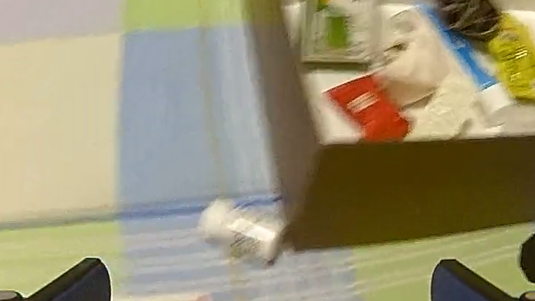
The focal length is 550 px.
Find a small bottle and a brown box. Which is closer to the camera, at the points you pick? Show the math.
Small bottle: at (250, 232), depth ≈ 33.0 cm
Brown box: at (349, 189), depth ≈ 29.2 cm
Compare the depths: 29.2 < 33.0
Closer: brown box
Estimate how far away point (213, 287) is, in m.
0.33
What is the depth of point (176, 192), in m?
0.37
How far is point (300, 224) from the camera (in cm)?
32.1
